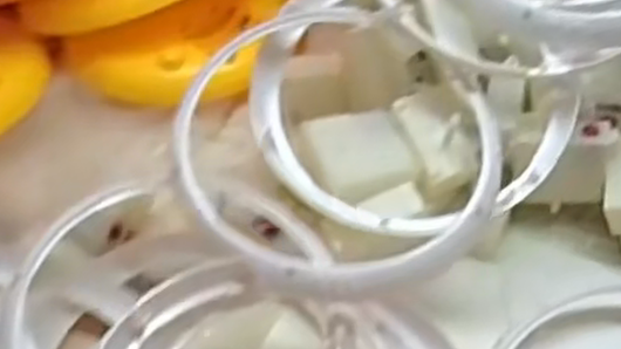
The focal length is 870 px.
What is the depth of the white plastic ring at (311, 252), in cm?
47.3
